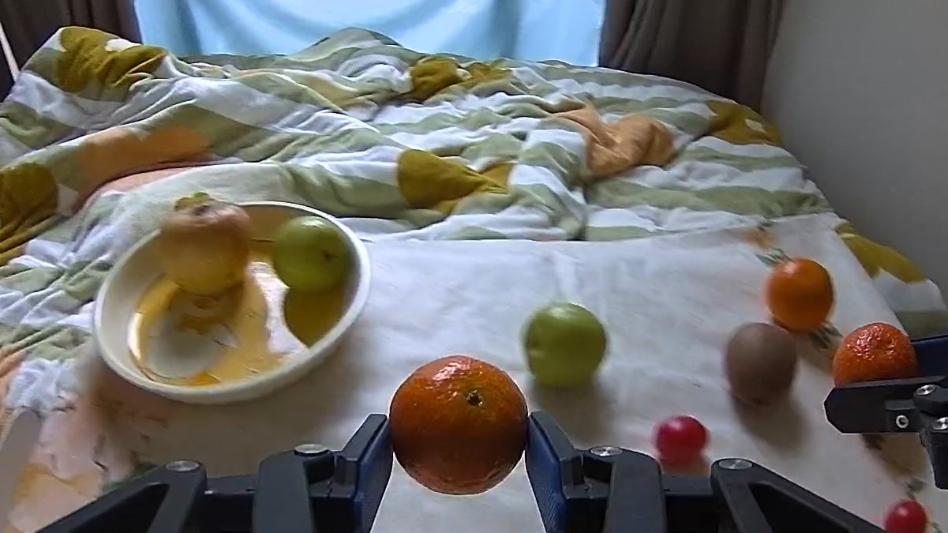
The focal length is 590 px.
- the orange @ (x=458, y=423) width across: 3.3cm
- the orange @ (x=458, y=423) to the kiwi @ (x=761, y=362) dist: 27.6cm
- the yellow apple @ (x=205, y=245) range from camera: 36.4cm
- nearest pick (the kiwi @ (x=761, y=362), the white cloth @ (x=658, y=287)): the kiwi
